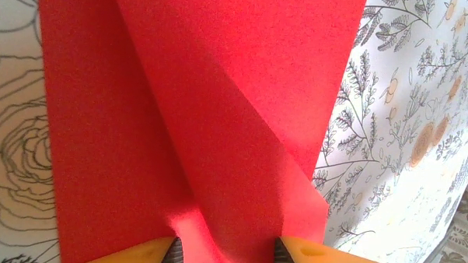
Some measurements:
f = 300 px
Lining my fingers up with the red paper at pixel (240, 36) takes a sideways move of 3 mm right.
To face the red paper at pixel (240, 36) head-on, the arm should shift in its camera frame up.
